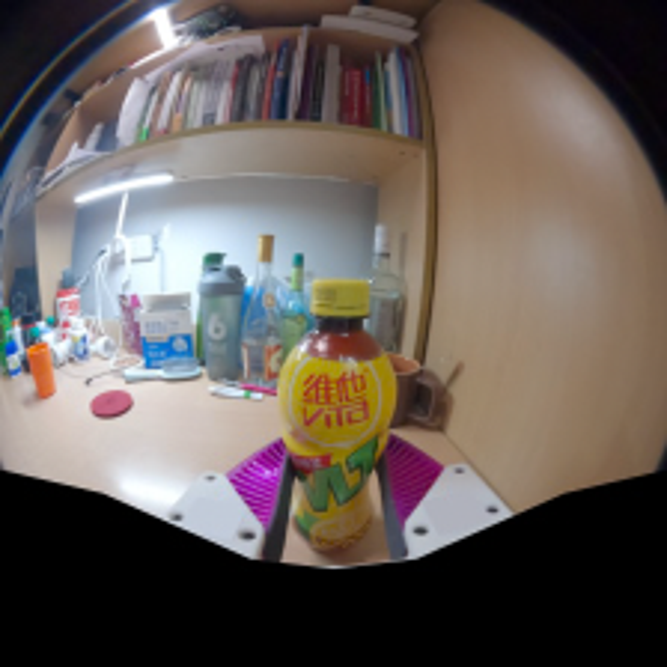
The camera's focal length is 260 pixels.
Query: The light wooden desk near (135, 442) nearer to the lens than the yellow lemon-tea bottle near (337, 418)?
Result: no
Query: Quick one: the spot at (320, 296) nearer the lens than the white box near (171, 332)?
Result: yes
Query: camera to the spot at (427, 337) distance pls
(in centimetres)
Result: 44.4
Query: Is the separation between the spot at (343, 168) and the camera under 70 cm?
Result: yes
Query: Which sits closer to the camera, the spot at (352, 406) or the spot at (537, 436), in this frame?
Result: spot at (352, 406)
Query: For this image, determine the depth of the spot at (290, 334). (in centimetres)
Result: 49.5
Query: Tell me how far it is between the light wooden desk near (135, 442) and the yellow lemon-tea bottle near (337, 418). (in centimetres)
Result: 31.7
